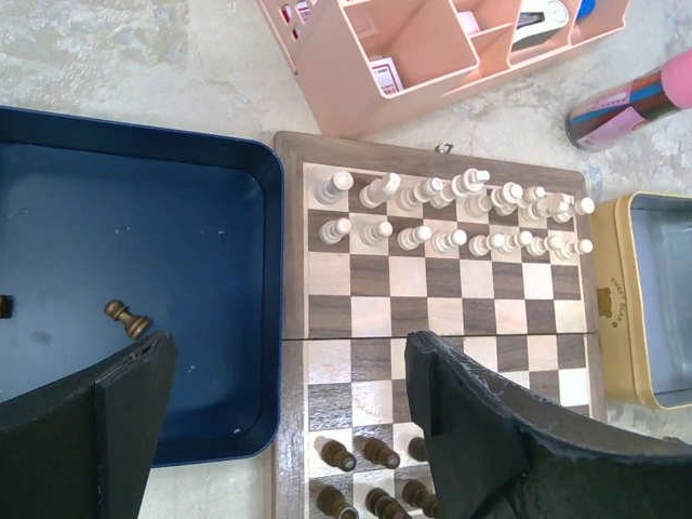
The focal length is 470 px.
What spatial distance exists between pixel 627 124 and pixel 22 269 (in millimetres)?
481

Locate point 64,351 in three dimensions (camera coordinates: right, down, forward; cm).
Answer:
(-16.9, 5.6, 26.7)

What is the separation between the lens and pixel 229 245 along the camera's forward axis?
315mm

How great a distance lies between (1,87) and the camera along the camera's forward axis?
27.6 centimetres

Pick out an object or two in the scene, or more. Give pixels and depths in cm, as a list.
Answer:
- dark blue tray (125, 205): 29.3 cm

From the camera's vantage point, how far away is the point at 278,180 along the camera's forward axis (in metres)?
0.286

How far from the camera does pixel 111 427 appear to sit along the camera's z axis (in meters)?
0.098

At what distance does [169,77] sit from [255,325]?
18.4 cm

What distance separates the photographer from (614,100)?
0.417 meters

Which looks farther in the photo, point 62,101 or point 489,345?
point 489,345

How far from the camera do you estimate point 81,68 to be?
0.296m

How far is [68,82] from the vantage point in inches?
11.49

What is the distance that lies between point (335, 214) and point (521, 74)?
0.235 meters

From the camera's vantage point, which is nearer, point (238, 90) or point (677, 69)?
point (238, 90)

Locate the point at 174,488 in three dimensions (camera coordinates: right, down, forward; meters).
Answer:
(-0.108, 0.143, 0.282)

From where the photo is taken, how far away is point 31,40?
28.6cm

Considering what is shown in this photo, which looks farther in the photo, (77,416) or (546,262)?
(546,262)

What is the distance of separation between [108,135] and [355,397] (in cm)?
22.4
